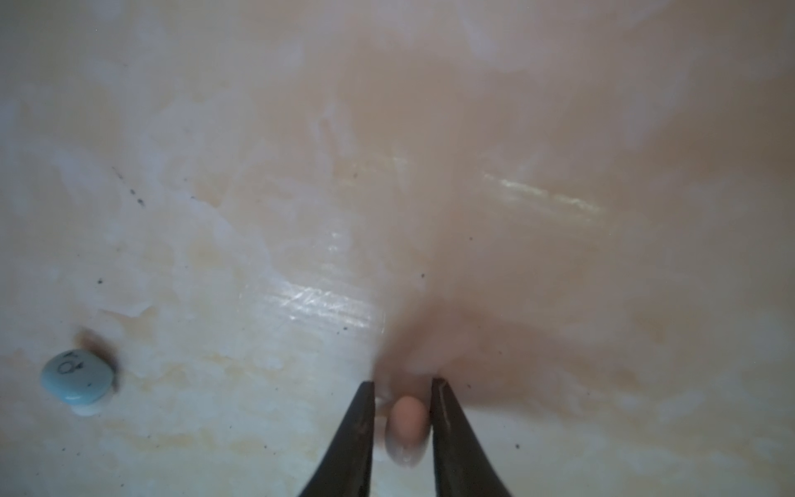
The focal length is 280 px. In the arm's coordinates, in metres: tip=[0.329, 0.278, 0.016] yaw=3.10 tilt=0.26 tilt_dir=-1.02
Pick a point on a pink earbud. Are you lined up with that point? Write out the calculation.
Pink earbud: at (406, 423)
Where the gripper would land: (401, 398)
Gap right in the picture ≈ 0.003 m
Gap up in the picture ≈ -0.004 m
Picture right, in the arm's axes = (cos(yaw), sin(yaw)) = (cos(3.10), sin(3.10)) = (-0.999, 0.042)
Picture up, in the arm's axes = (-sin(yaw), cos(yaw)) = (-0.042, -0.999)
Move = gap right · picture right + gap up · picture up = 0.003 · (-0.999, 0.042) + (-0.004) · (-0.042, -0.999) = (-0.003, 0.004) m
New position = tip + move = (0.329, 0.278) + (-0.003, 0.004) = (0.326, 0.282) m
Length of the move = √((-0.003)² + 0.004²) = 0.005 m
Lined up (within 0.02 m)? 0.005 < 0.02, so yes
